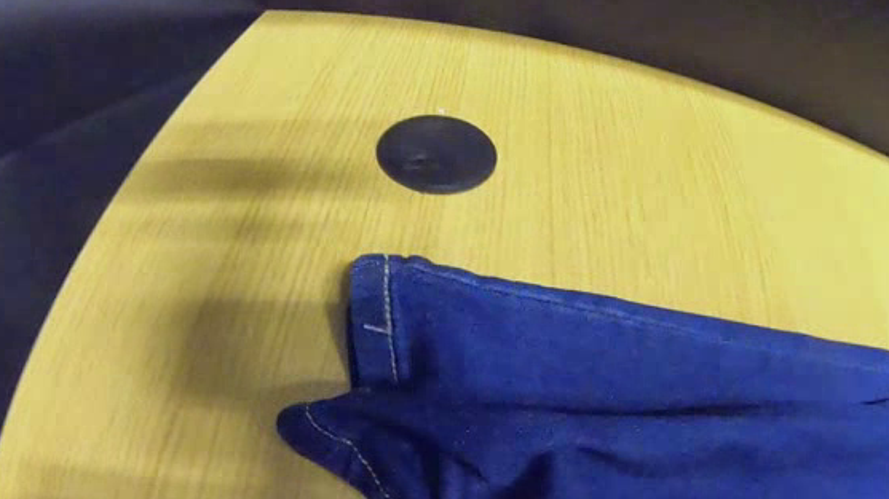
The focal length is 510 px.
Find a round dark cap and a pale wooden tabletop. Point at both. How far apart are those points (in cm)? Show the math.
Round dark cap: pixel (438, 155), depth ≈ 23.3 cm
Pale wooden tabletop: pixel (695, 192), depth ≈ 23.4 cm
Offset in the image plane ≈ 13.3 cm
Depth offset = 23.4 - 23.3 = 0.1 cm
Total distance = sqrt(offset in the image plane^2 + depth offset^2) = sqrt(13.3^2 + 0.1^2) = 13.3 cm
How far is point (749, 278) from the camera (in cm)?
21.3
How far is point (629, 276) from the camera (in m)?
0.21
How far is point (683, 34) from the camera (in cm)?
22.7
